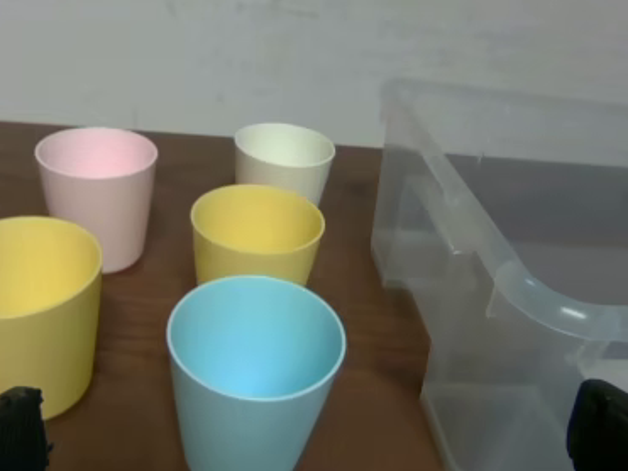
Operator: Which direction, left or right, would the ribbed yellow cup at column 12, row 275 need to go to end up on the other side of the blue cup at column 256, row 334 as seen by the camera?
Robot: right
Operator: Which side of the gripper, left or right, faces away from the ribbed yellow cup at column 12, row 275 in the camera image?
Robot: right
